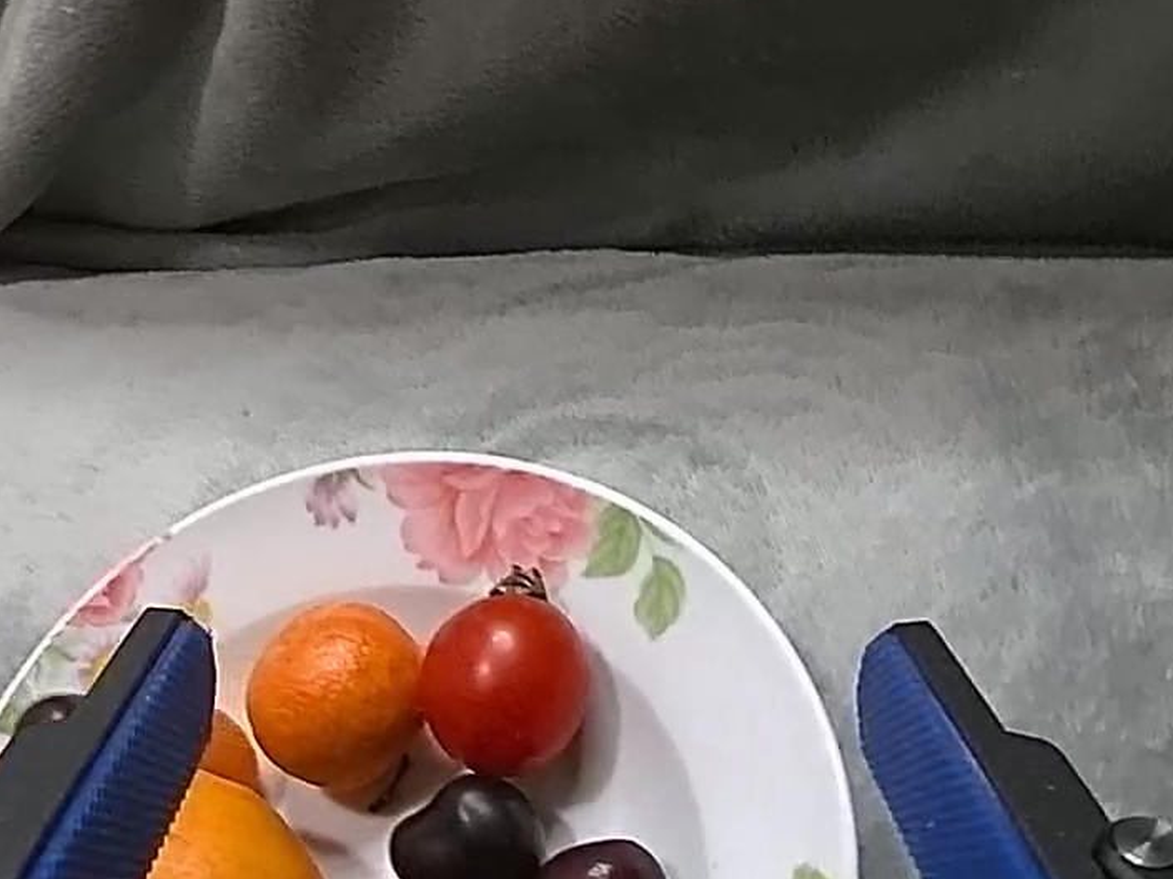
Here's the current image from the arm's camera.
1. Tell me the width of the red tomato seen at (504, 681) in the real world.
about 3.2 cm
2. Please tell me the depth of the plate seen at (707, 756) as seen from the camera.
about 16.8 cm
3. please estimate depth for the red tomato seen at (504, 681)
about 17.3 cm
